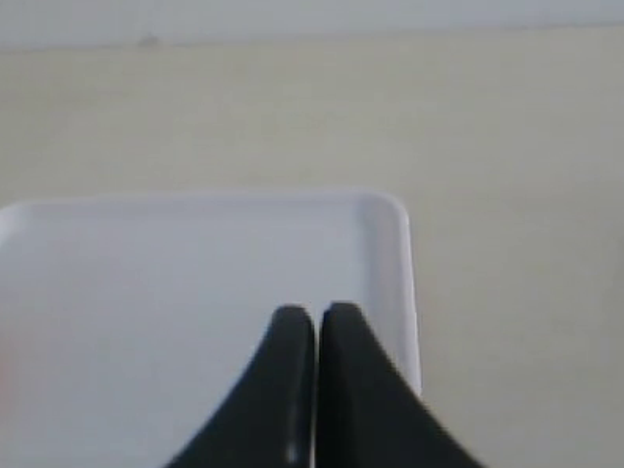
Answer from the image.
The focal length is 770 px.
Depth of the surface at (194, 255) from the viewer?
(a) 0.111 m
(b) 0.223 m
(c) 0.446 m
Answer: (c) 0.446 m
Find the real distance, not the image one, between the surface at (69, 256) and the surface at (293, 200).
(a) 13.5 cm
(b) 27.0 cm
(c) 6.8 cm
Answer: (a) 13.5 cm
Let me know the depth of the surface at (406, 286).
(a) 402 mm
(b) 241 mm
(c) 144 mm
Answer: (a) 402 mm
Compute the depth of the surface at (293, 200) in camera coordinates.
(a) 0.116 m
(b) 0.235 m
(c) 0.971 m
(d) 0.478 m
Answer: (d) 0.478 m
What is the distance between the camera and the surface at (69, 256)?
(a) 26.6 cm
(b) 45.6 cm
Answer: (b) 45.6 cm
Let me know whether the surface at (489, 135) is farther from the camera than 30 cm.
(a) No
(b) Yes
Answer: (b) Yes
